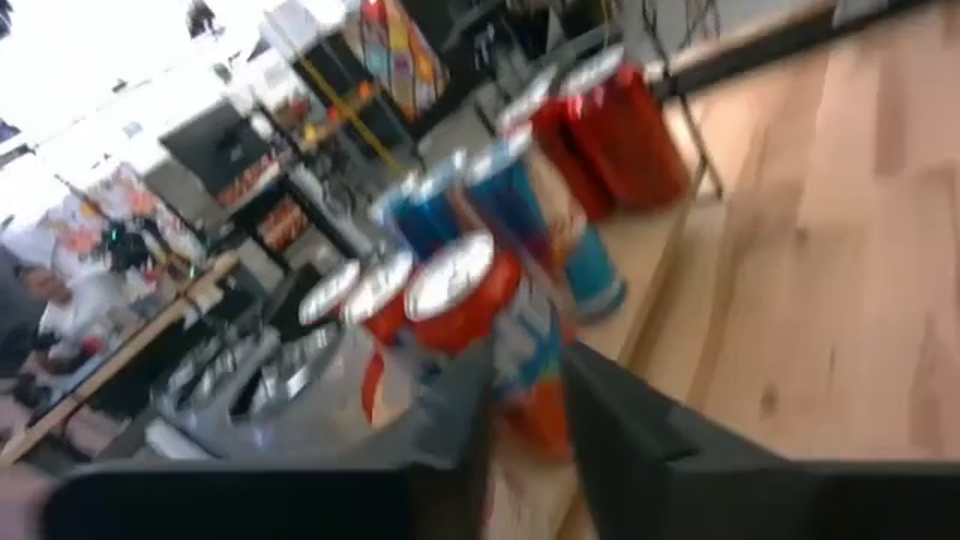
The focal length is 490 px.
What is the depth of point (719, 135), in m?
0.532
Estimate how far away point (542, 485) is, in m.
0.269
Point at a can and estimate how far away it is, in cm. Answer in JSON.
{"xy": [615, 117], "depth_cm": 35.6}
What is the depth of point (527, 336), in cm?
23.0
